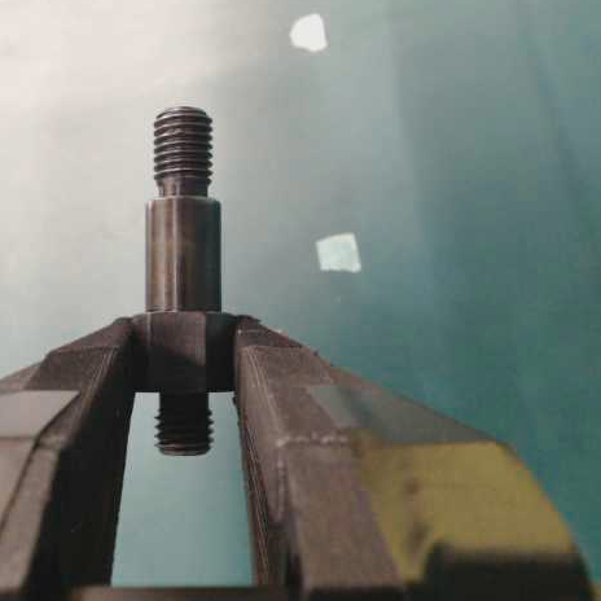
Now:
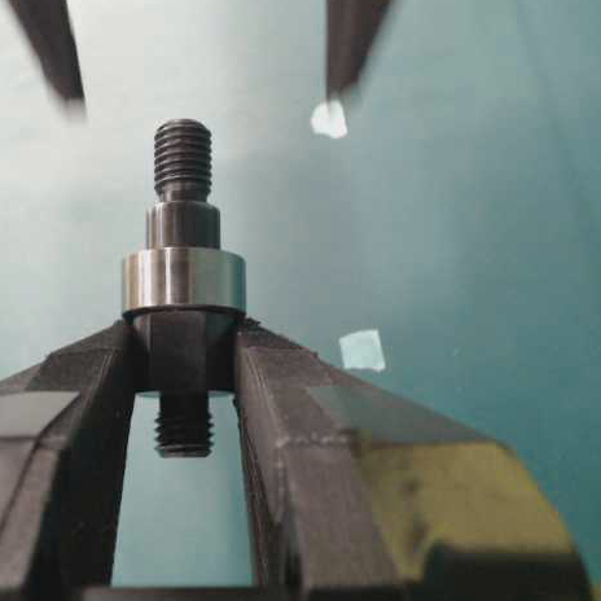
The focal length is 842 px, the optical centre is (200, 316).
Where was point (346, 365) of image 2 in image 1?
[320, 270]
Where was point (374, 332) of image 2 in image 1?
[348, 238]
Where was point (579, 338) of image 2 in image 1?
[544, 242]
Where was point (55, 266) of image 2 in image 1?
[37, 178]
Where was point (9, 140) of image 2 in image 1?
out of view
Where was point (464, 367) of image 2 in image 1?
[433, 270]
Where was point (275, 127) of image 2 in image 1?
[254, 43]
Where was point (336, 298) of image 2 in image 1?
[311, 207]
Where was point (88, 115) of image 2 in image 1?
[70, 32]
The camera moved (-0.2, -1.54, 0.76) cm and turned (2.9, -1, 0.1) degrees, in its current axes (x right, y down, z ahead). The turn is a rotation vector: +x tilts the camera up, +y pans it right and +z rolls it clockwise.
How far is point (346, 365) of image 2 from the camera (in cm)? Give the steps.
In image 1: (320, 270)
Lens distortion: small
Corrected for the turn = (320, 270) rotated by (-2.9, 1, -0.1) degrees = (335, 312)
Shift in y = 312 - 365 = -53 px
Pixels from centre = 312 - 316 = -4 px
Depth = (focal length × move down - pixels from centre × move ahead) / shift = (842 × (-1.54) - (-4) × 0.76) / (-53) = (-1296.68 - (-3.04)) / (-53) = -1293.64 / (-53) = 24.4 cm
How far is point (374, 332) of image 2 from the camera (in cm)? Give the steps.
In image 1: (348, 238)
Lens distortion: small
Corrected for the turn = (348, 238) rotated by (-2.9, 1, -0.1) degrees = (363, 280)
Shift in y = 280 - 332 = -52 px
Pixels from centre = 280 - 316 = -36 px
Depth = (focal length × move down - pixels from centre × move ahead) / shift = (842 × (-1.54) - (-36) × 0.76) / (-52) = (-1296.68 - (-27.36)) / (-52) = -1269.32 / (-52) = 24.4 cm
